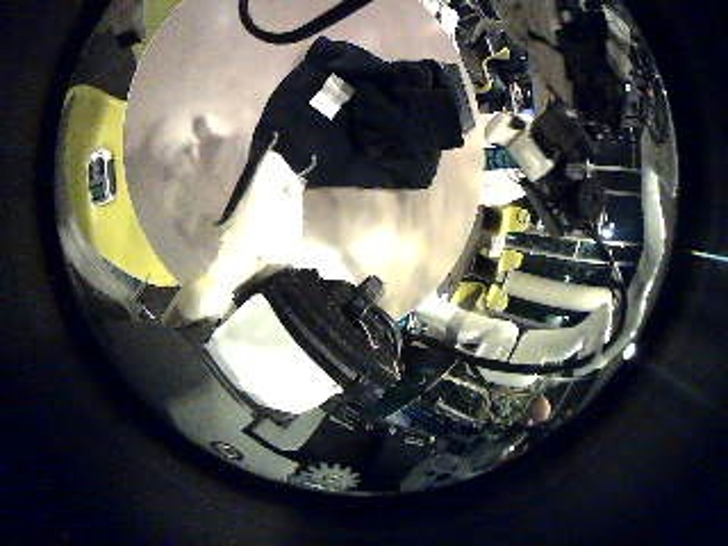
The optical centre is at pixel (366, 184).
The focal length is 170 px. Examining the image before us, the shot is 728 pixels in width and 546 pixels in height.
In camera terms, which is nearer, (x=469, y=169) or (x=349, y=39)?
(x=349, y=39)

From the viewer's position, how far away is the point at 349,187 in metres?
0.245

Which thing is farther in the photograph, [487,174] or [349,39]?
[487,174]

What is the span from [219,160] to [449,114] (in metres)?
0.269

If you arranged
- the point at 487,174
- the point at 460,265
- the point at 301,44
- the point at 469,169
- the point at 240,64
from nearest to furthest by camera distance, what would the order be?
the point at 240,64
the point at 301,44
the point at 469,169
the point at 487,174
the point at 460,265

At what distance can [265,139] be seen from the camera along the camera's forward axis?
0.540 feet

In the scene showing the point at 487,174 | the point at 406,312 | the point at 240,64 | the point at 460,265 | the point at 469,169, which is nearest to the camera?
the point at 240,64

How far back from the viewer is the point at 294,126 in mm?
179

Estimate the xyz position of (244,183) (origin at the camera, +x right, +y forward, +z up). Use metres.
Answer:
(-0.127, 0.156, 0.001)

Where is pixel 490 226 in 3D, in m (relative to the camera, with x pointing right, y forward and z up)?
(2.133, 2.522, -0.728)

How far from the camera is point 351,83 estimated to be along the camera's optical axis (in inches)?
7.61

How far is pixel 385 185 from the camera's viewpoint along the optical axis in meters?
0.267

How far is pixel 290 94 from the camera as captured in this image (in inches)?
6.75

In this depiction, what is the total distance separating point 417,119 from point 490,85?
7.506 ft

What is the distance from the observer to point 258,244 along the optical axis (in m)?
0.171

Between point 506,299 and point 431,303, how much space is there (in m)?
3.484

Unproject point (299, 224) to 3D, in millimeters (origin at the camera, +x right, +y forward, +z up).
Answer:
(-83, 201, -49)

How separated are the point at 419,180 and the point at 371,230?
0.128m

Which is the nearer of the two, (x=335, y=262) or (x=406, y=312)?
(x=335, y=262)

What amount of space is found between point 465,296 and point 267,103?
3.247 meters

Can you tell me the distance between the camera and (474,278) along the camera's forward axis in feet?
8.057

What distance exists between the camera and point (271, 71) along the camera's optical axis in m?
0.168

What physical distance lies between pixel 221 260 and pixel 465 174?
58.4 centimetres
